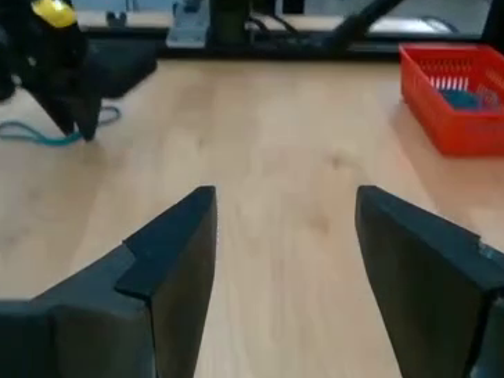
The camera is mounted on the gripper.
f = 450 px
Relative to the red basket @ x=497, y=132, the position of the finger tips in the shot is lower.
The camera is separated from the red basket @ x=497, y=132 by 0.407 m.
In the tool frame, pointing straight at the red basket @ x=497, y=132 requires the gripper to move down.
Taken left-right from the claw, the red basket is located 0.217 m right.
